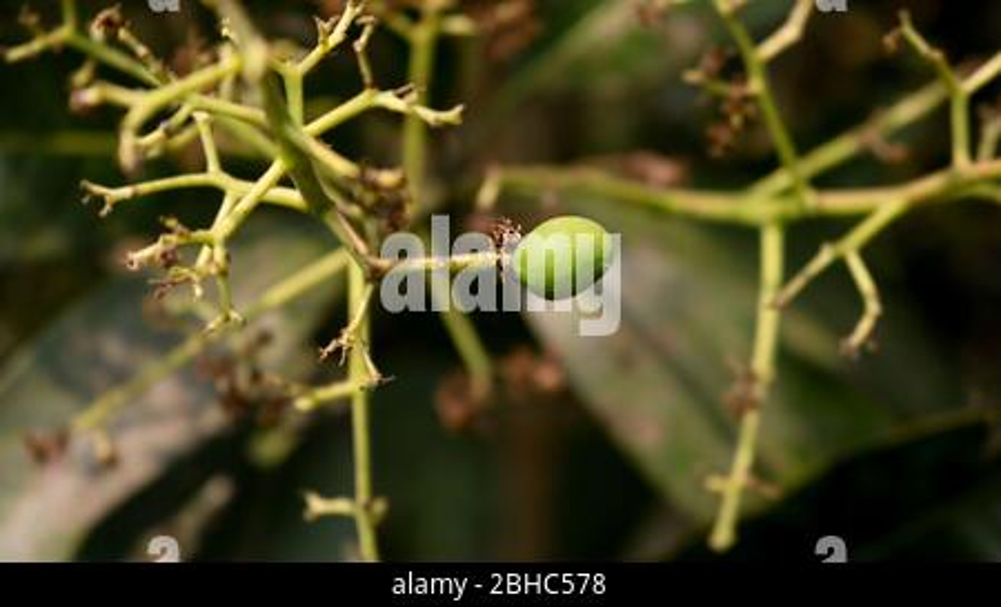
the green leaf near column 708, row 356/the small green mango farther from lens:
The green leaf
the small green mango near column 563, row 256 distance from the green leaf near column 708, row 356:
5.5 inches
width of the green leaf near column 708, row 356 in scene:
2.0 inches
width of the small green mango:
0.4 inches
